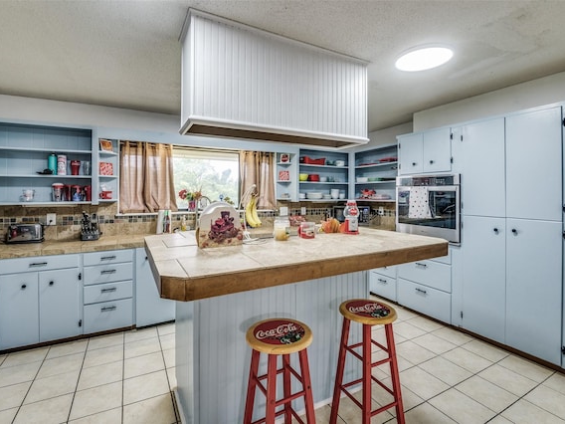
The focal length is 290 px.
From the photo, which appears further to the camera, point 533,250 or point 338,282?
point 533,250

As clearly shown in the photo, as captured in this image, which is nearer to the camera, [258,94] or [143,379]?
[258,94]

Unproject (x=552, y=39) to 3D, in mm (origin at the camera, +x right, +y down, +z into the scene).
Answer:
(1890, -1208, 2018)

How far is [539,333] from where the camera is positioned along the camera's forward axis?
2.48 m

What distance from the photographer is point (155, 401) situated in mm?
2065

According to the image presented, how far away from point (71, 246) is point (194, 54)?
238 cm

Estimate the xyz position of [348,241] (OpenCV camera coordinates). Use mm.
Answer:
(422, 187, 1836)

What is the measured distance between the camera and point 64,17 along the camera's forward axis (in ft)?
5.75

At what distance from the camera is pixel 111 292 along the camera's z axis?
3.02 m

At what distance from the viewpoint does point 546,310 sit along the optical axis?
244cm

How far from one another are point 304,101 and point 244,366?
1.82 meters

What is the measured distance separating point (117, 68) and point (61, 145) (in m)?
1.46

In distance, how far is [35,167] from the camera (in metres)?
3.15

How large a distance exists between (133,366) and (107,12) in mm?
2655

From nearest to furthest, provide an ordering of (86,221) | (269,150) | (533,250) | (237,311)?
(237,311) < (533,250) < (86,221) < (269,150)

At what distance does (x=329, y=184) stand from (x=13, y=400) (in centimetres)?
451

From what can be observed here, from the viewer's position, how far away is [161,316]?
10.7 ft

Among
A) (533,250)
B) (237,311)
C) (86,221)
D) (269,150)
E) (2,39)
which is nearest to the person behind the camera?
(237,311)

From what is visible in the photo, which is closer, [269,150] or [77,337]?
[77,337]

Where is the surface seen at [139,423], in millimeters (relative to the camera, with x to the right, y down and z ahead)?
(-926, 1371, 1861)

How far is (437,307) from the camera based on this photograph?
3.32 m

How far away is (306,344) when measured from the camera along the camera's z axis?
143 centimetres

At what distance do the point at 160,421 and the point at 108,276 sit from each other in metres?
1.67
